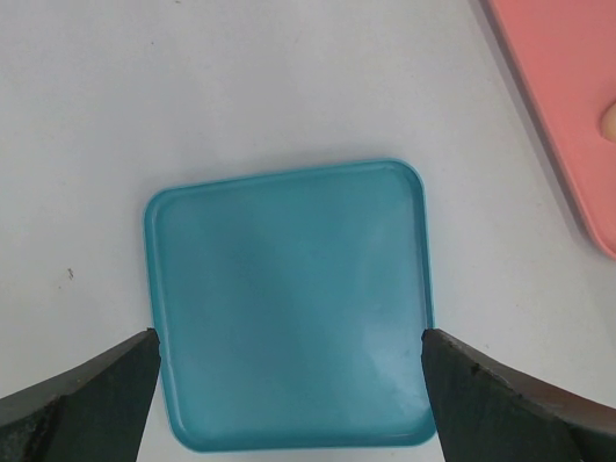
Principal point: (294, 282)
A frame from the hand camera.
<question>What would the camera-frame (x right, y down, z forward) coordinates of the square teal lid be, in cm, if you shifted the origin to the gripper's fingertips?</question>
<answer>(-0.2, -2.1, 15.2)</answer>
